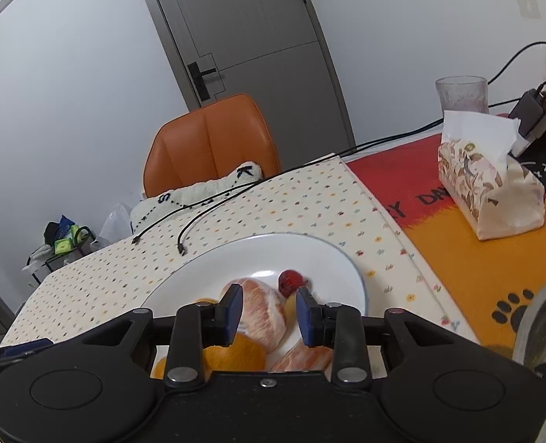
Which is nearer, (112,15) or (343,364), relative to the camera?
(343,364)

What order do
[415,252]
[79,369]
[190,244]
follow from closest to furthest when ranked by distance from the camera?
[79,369] → [415,252] → [190,244]

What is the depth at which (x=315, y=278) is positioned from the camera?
0.803 ft

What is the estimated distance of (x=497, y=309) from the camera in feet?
0.54

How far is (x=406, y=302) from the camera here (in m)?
0.20

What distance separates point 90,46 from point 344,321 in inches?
76.77

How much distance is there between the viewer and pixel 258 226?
1.290ft

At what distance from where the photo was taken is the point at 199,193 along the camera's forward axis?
809 millimetres

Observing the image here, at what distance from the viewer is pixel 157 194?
88.6 cm

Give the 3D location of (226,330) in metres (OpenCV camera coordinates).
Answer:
(-0.016, 0.038, 0.095)

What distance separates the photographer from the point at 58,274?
521 mm

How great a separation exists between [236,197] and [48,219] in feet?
6.47

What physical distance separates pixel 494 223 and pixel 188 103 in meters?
1.63

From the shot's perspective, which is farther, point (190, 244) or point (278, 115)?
point (278, 115)

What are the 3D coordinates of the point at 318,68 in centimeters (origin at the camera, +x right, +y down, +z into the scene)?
(26.8, -90.1, 152.5)

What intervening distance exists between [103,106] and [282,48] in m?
1.12

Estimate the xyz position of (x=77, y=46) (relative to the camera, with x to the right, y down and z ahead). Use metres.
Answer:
(-1.196, -1.076, 1.221)

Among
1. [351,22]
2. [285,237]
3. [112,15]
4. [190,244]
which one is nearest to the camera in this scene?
[285,237]

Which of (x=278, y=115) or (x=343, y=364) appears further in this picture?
(x=278, y=115)

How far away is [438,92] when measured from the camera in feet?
1.04

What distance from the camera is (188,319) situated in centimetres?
8.3

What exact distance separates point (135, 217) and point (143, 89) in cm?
100.7

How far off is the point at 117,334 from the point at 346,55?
157.4 cm
